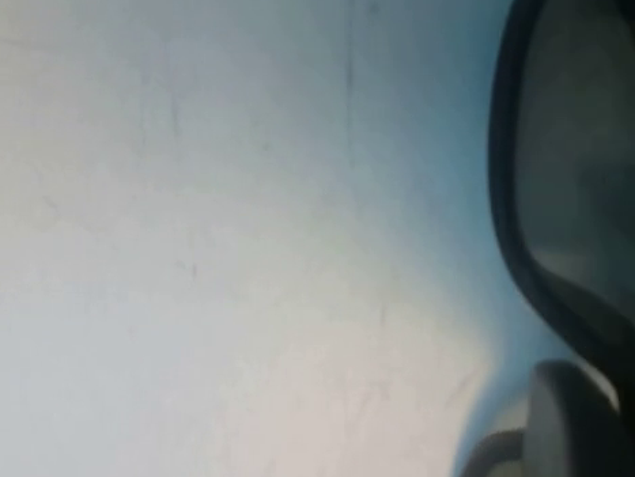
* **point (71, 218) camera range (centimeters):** 12.6
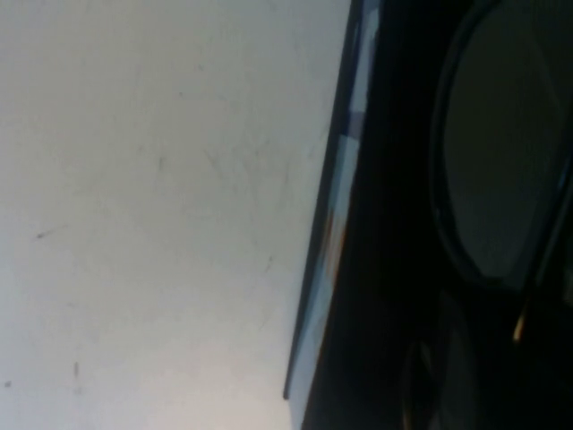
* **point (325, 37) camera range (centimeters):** 16.8
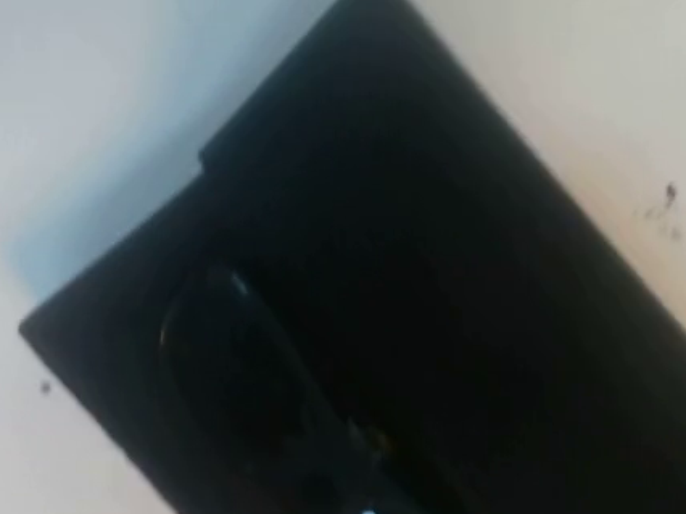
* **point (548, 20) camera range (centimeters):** 29.7
